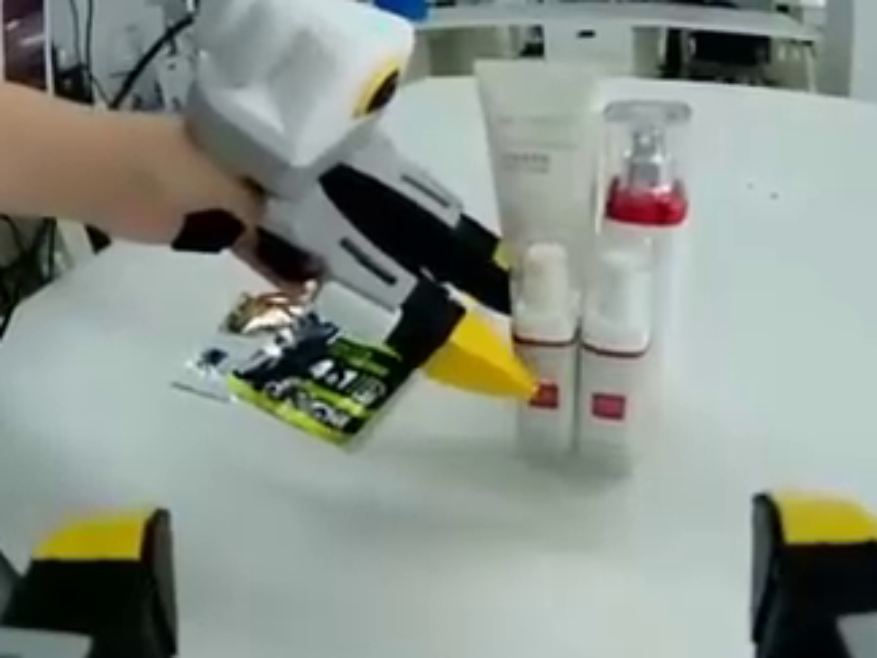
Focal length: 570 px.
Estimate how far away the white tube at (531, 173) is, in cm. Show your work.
Actual size ≈ 4.7 cm
Endpoints: (493, 172), (593, 175)
Apparent size = sqrt((593 - 493)^2 + (175 - 172)^2) = 100 px
Distance = focal length * actual size / apparent size = 570 * 4.7 / 100 = 26.8 cm
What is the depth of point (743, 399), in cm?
29.3
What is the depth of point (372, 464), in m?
0.287
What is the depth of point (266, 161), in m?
0.190
